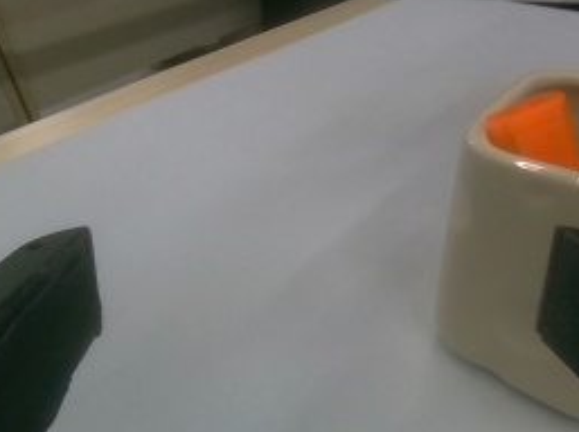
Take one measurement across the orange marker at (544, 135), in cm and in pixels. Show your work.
True span: about 2.3 cm
Edges: (499, 146), (574, 128)
Apparent span = sqrt((574 - 499)^2 + (146 - 128)^2) = 77 px
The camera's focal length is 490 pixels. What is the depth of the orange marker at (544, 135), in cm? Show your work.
Depth = focal length * true span / apparent span = 490 * 2.3 / 77 = 14.6 cm
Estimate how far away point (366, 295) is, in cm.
25.4
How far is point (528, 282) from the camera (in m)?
0.166
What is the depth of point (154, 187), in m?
0.347
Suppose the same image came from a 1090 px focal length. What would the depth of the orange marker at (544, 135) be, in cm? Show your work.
Depth = focal length * true span / apparent span = 1090 * 2.3 / 77 = 32.6 cm
